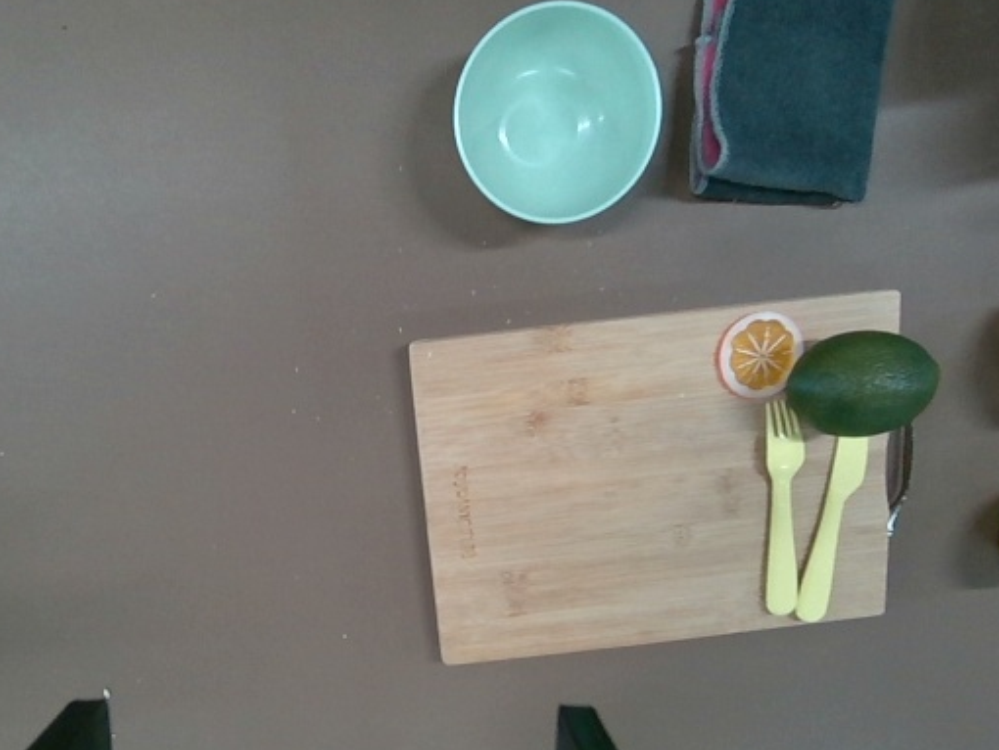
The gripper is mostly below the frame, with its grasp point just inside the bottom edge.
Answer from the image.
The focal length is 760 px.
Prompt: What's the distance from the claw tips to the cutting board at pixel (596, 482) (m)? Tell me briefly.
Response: 0.394 m from the fingertips.

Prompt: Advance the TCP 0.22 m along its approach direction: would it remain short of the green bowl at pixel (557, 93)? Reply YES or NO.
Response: YES

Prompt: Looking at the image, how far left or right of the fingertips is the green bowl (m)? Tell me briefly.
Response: Just about 0.116 m to the right.

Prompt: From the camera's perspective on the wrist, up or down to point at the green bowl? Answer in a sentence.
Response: Camera frame says up.

